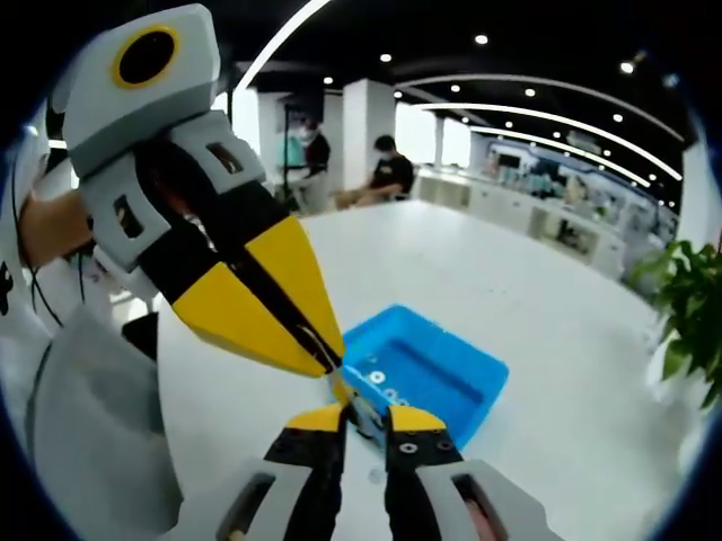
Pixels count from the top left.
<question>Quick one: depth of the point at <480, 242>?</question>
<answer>2.3ft.</answer>
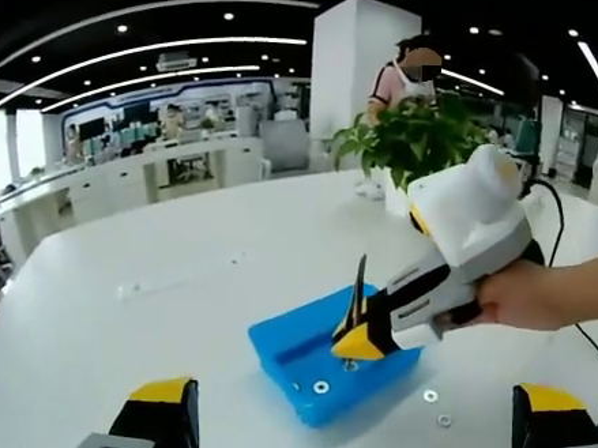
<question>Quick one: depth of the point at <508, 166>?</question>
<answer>0.4ft.</answer>
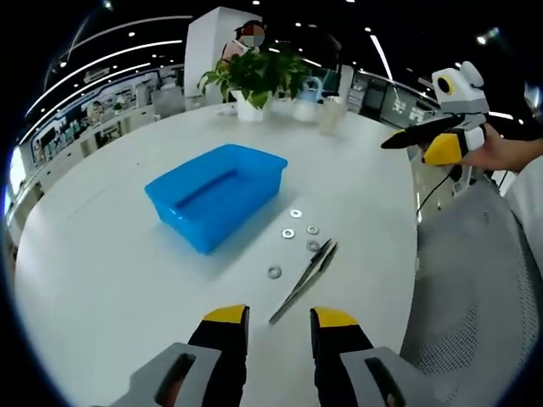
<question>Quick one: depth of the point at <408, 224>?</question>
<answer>0.9ft.</answer>
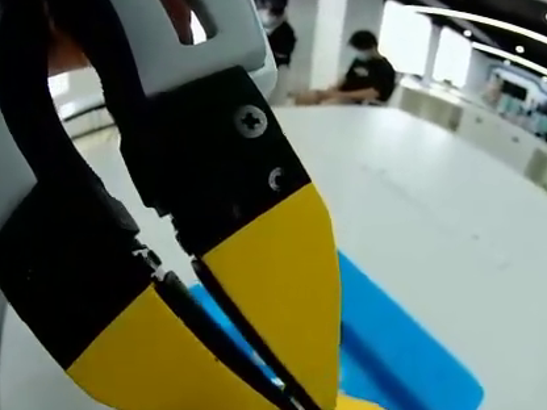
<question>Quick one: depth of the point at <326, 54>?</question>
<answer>11.0ft.</answer>
